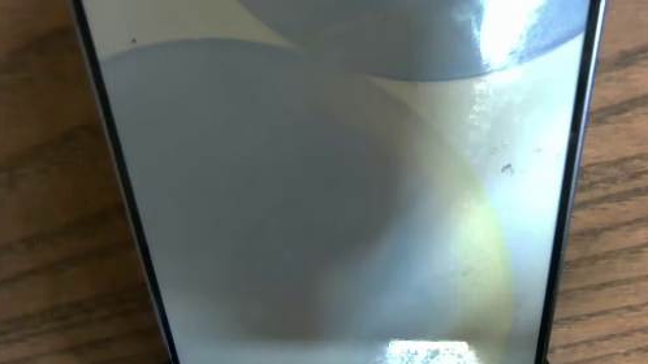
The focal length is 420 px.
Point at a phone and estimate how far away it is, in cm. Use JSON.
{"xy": [346, 134], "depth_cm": 6.4}
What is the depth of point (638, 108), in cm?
7.7
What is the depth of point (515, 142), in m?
0.065
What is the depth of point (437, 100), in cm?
6.3
